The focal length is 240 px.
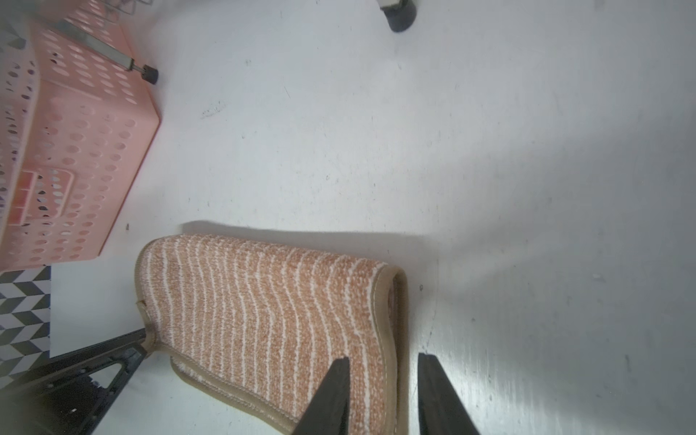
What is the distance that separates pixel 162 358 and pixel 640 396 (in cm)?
35.1

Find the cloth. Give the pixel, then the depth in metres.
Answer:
[264,313], 0.166 metres

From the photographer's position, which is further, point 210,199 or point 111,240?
point 111,240

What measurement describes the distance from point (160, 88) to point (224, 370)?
27.9cm

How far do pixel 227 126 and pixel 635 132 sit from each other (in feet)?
0.836

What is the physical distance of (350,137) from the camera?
0.154 meters

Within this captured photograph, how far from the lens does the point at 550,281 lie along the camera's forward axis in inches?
4.18

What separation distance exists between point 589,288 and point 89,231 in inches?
18.65

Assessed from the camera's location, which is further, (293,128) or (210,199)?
(210,199)

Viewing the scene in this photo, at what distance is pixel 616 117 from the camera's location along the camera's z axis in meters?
0.098

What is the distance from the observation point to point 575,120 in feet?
0.341

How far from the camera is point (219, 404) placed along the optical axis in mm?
203

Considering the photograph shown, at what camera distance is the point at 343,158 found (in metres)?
0.155

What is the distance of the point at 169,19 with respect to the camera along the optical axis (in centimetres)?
26.0

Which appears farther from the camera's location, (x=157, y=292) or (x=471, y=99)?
(x=157, y=292)

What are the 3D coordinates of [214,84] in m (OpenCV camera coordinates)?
(-0.134, -0.120, 0.220)

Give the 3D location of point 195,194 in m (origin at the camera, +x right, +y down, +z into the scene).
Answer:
(-0.156, -0.028, 0.228)

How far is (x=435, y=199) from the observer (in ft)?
0.423
